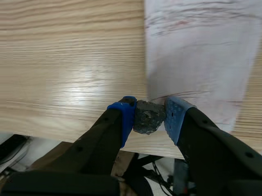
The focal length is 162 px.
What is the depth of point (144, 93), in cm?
13.2
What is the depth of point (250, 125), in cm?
12.1
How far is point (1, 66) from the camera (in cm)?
16.1
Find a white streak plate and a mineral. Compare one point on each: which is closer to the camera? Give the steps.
White streak plate: pixel (196, 52), depth ≈ 9.5 cm
Mineral: pixel (148, 116), depth ≈ 12.7 cm
Comparison: 9.5 < 12.7
Closer to the camera: white streak plate
